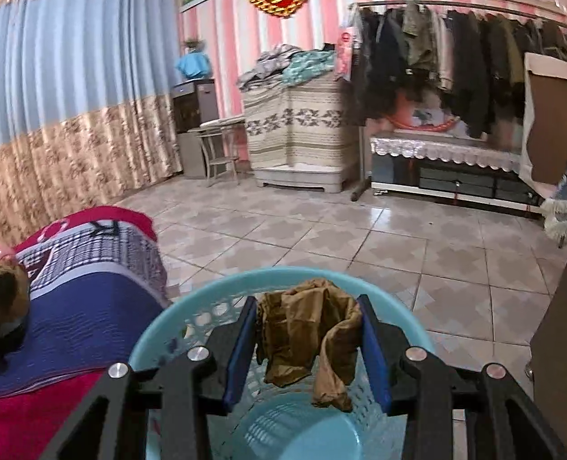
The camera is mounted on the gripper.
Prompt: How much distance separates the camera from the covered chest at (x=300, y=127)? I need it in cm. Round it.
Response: The depth is 180 cm.

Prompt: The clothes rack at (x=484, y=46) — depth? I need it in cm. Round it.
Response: The camera is 97 cm from the clothes rack at (x=484, y=46).

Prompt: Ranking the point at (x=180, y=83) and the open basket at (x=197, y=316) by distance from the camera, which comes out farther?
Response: The point at (x=180, y=83) sits farther back.

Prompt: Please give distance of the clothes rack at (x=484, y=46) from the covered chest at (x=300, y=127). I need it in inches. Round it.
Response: ~52 in

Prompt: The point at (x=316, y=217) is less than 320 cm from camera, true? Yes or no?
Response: Yes.

